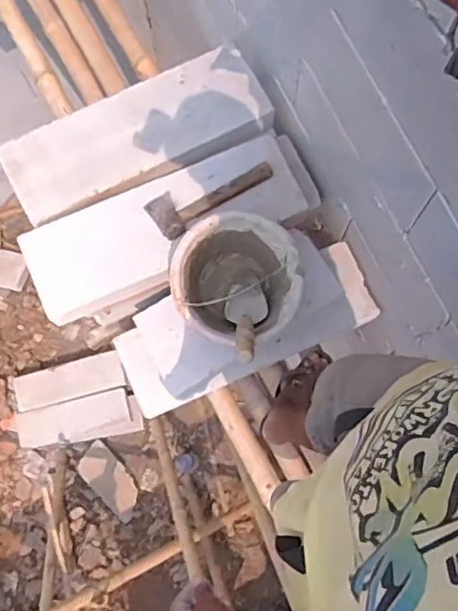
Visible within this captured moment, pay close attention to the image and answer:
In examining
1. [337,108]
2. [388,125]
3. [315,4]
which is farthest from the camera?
[337,108]

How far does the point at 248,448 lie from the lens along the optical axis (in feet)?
4.556

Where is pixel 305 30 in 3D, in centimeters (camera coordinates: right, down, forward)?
(15.4, -54.8, 115.0)

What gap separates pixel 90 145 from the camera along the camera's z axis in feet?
4.297

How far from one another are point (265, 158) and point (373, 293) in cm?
41.5

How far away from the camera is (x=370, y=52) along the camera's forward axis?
0.912 meters

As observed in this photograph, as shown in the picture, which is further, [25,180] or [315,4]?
[25,180]

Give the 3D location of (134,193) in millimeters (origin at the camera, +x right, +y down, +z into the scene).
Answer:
(-212, -251, 1293)

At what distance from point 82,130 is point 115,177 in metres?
0.124

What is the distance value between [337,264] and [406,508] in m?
1.210

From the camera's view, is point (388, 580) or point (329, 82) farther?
point (329, 82)

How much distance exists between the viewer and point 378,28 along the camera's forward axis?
86.6 centimetres

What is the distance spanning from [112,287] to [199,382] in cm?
29.2

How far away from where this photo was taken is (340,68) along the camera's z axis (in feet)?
3.440

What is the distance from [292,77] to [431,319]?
63.9 centimetres

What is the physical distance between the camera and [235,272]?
1312mm

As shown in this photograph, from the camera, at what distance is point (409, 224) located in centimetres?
105.6

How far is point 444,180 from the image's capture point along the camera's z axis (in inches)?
33.39

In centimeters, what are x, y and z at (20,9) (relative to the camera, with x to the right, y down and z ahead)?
(-62.2, -88.4, 175.4)

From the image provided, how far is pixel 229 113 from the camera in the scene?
1405 millimetres

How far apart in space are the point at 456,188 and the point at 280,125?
0.769 metres

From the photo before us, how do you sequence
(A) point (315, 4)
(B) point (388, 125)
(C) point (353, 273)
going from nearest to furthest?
(B) point (388, 125), (A) point (315, 4), (C) point (353, 273)
